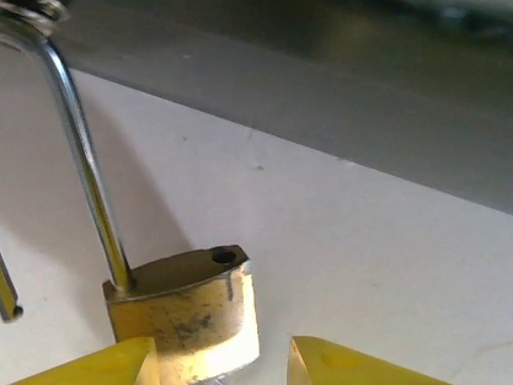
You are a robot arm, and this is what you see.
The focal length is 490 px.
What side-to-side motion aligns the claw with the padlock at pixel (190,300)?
left: 0.6 cm
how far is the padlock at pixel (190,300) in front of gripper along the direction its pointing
0.7 cm
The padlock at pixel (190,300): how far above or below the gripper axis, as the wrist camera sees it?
up: 0.9 cm
